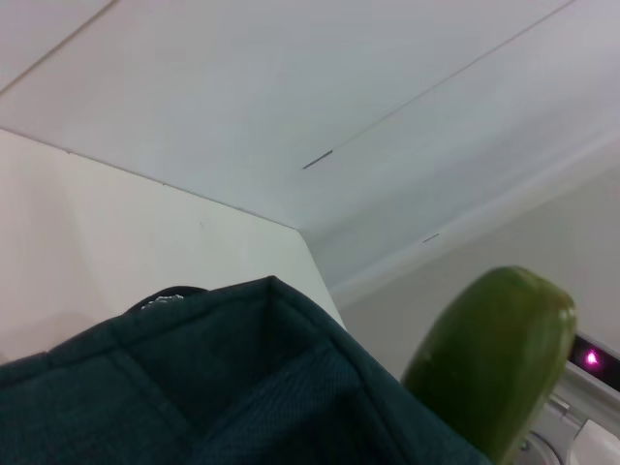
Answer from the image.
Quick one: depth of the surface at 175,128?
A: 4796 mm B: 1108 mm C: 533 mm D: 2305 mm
C
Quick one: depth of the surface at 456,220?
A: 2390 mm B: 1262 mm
B
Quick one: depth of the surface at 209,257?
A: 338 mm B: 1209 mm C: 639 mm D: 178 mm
C
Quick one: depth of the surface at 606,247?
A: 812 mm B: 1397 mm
B
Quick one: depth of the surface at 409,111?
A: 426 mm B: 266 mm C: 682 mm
C
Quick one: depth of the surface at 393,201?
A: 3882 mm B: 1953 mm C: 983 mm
C
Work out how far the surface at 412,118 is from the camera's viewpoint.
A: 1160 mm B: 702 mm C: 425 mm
B
